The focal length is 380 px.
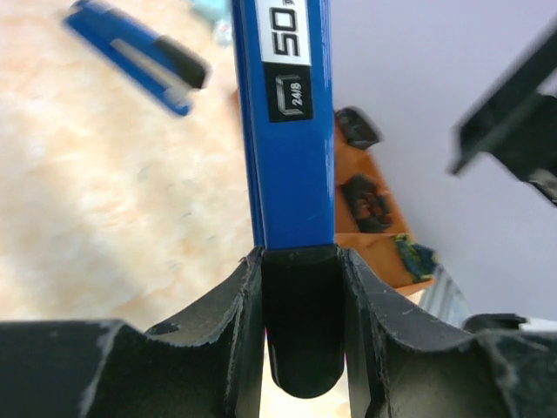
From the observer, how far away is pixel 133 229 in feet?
1.12

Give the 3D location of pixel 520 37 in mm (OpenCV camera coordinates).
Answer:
(397, -283, 584)

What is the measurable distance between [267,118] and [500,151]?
0.20 meters

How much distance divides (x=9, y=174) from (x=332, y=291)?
286 mm

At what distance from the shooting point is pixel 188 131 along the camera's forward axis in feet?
1.51

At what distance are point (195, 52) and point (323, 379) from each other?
0.55 m

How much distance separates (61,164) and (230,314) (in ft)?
1.00

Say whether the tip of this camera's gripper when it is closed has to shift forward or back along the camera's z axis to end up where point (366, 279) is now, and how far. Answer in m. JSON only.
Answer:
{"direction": "back", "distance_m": 0.042}

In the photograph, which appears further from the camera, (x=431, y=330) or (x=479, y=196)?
(x=479, y=196)

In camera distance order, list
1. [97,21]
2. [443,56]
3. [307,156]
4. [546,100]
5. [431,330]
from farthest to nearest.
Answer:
[443,56]
[97,21]
[546,100]
[307,156]
[431,330]

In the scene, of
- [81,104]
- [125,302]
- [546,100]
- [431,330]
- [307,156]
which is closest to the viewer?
[431,330]

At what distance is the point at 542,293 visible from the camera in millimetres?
680

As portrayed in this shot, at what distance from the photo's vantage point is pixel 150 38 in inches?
16.39

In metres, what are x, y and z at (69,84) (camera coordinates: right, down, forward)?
(-0.204, -0.122, 0.380)

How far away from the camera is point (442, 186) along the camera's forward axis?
71.8cm

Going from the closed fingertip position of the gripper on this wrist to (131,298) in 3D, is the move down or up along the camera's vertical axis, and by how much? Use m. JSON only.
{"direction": "down", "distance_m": 0.052}

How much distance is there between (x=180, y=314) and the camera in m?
0.08

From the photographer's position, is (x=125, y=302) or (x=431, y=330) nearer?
(x=431, y=330)

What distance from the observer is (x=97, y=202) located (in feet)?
1.09

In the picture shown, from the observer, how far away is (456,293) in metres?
0.75

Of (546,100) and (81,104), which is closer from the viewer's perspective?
(546,100)

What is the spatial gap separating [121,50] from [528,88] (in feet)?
1.32

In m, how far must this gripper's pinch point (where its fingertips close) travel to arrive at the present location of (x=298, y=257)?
0.03

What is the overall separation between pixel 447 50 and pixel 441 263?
0.42 meters

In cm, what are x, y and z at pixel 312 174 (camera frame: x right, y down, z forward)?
(1.1, -1.1, 12.0)

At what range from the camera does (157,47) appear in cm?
41.6

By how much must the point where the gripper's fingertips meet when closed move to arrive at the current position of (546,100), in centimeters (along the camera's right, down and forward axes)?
(15.8, -8.7, 7.3)
